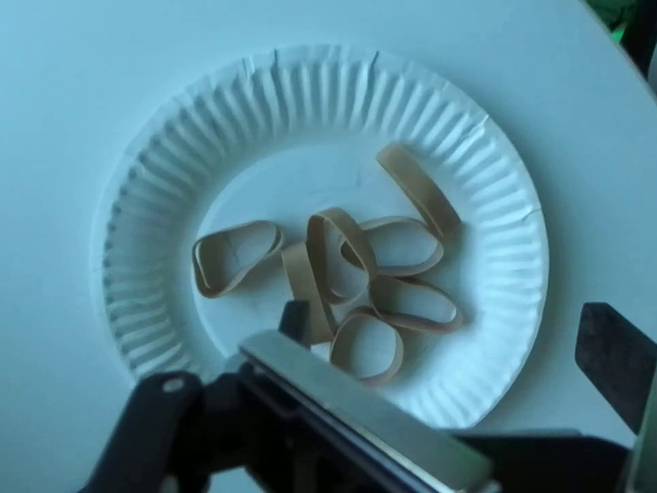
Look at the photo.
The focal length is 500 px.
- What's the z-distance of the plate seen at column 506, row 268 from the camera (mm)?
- roughly 261mm
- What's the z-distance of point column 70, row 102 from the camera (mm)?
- roughly 247mm
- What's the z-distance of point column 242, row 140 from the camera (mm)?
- roughly 249mm
